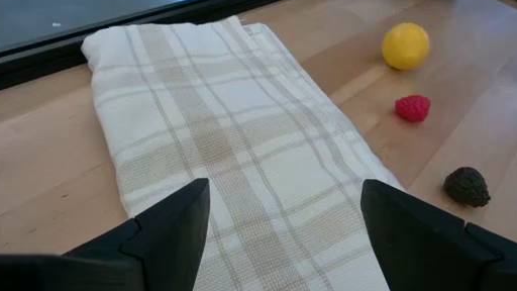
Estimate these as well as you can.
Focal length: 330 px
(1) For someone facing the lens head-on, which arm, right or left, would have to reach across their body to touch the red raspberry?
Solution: Right.
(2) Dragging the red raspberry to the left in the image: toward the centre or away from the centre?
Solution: Toward the centre.
